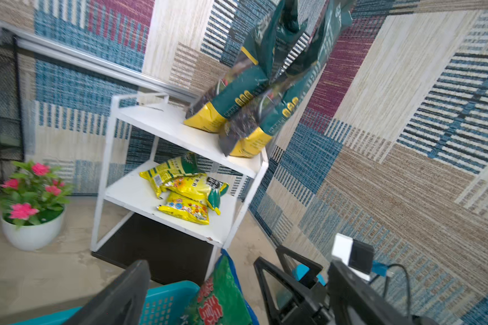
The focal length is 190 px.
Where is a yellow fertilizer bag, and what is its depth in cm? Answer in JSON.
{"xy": [180, 207], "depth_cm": 40.9}
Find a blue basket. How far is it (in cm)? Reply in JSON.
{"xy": [167, 299], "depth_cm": 33.9}
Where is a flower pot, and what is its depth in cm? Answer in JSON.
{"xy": [29, 237], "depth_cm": 39.0}
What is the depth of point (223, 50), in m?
0.579
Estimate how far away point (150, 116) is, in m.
0.373
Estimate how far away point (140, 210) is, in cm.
39.8
